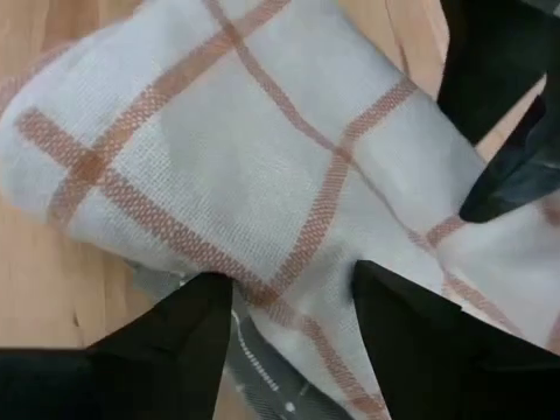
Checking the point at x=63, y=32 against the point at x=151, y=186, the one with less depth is the point at x=151, y=186.
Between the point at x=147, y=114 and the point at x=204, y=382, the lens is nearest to the point at x=204, y=382.
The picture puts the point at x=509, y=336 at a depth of 6.6 cm.
